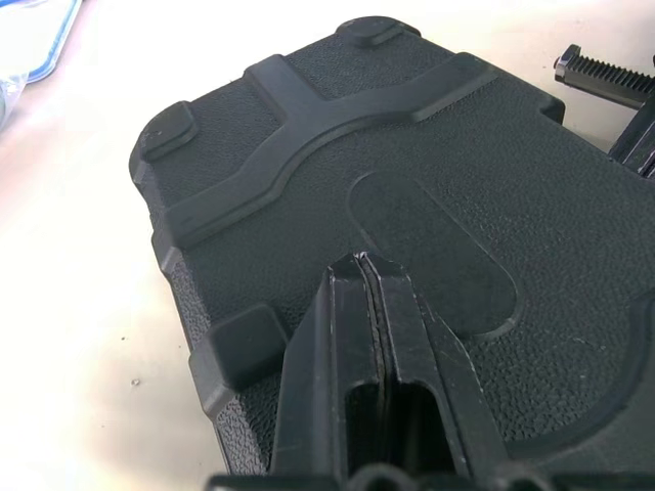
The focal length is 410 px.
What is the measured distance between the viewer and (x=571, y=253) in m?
0.11

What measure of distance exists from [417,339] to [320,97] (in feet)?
0.38

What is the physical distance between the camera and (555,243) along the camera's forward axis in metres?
0.11

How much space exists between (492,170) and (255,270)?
79 millimetres

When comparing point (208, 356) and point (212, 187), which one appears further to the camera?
point (212, 187)

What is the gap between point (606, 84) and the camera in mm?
156

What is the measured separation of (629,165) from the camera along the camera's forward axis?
0.12 meters

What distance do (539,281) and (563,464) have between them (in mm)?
43

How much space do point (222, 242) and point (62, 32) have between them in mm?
304

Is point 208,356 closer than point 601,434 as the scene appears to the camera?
No

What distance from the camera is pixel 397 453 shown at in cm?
6.1

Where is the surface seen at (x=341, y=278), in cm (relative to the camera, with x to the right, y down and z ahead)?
(0.3, 0.6, 7.4)

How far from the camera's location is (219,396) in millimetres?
99

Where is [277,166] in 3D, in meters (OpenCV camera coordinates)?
(-0.017, -0.028, 0.137)

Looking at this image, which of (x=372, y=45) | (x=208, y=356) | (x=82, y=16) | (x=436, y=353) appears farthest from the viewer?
(x=82, y=16)

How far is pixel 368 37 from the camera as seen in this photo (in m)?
0.17

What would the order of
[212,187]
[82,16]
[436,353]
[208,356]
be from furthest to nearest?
[82,16] → [212,187] → [208,356] → [436,353]

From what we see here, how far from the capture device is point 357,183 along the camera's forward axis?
0.420 ft

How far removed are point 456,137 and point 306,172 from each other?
0.05 metres

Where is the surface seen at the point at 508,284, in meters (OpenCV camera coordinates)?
(0.046, 0.009, 0.102)

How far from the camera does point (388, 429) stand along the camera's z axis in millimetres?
60

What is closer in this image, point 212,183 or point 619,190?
point 619,190

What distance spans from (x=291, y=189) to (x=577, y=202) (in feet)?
0.28
